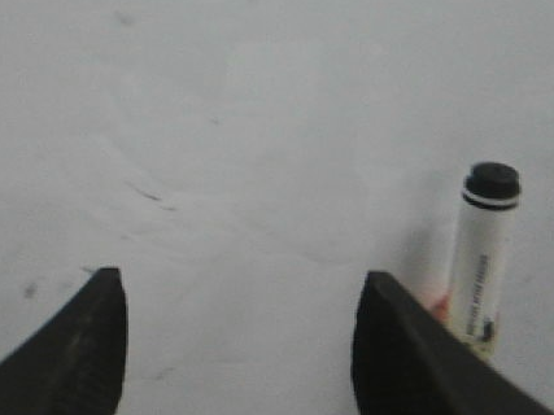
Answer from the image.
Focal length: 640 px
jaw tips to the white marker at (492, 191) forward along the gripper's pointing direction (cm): 7.5
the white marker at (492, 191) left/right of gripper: right
